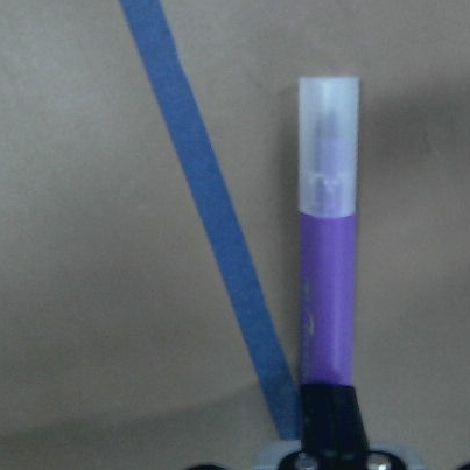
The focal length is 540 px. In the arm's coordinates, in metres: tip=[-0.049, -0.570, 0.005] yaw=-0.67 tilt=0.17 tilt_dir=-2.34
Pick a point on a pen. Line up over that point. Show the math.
Pen: pixel (328, 99)
Spot straight below the gripper: (330, 394)
Offset right in the image ~ -0.001 m
Offset up in the image ~ 0.090 m
Image right, in the arm's axes = (cos(yaw), sin(yaw)) = (cos(-0.67), sin(-0.67)) = (0.784, -0.621)
Image up, in the arm's axes = (-sin(yaw), cos(yaw)) = (0.621, 0.784)
Move = offset right * image right + offset up * image up = -0.001 * (0.784, -0.621) + 0.090 * (0.621, 0.784) = (0.055, 0.071) m
Target = tip + move = (-0.049, -0.570) + (0.055, 0.071) = (0.006, -0.499) m
Distance to move = sqrt(0.055**2 + 0.071**2) = 0.090 m
Lined up before the move (within 0.02 m)? 0.090 >= 0.02, so no
